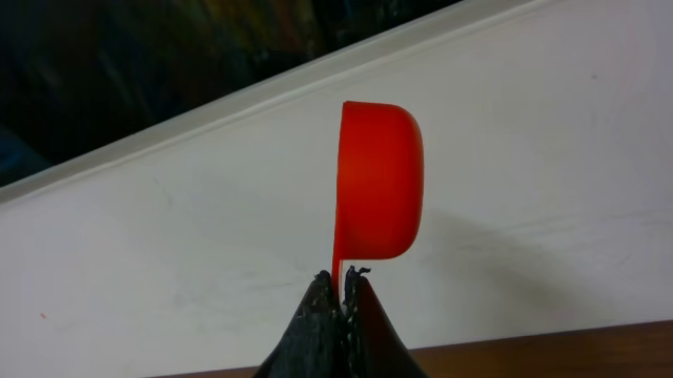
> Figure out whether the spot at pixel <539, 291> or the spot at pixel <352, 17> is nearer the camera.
spot at pixel <539, 291>
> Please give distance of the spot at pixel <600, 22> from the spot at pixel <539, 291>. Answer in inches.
10.8
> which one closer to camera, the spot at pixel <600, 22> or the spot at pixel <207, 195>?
spot at pixel <600, 22>
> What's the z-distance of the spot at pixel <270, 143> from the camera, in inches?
14.7
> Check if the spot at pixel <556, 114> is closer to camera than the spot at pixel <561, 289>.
yes
